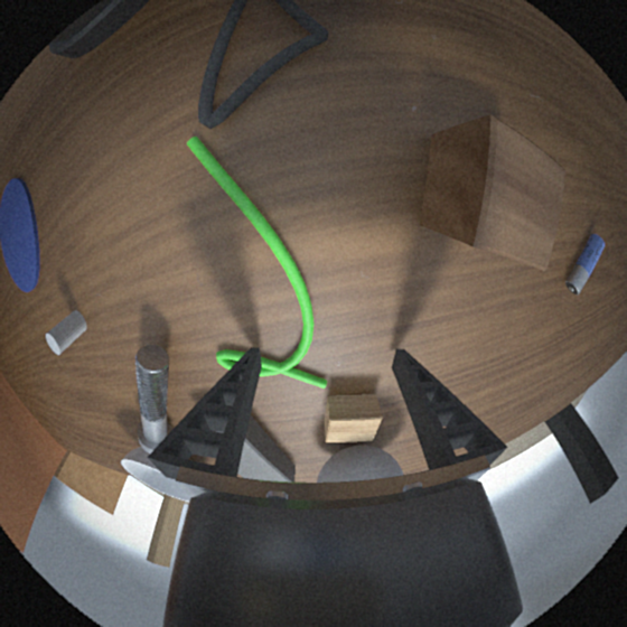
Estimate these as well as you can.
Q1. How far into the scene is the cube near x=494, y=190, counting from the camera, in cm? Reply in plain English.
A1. Around 4.4 centimetres.

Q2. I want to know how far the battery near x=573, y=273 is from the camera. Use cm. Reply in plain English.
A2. 8.8 centimetres or so.

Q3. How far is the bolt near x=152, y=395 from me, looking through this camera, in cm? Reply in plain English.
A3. Depth: 10.4 centimetres.

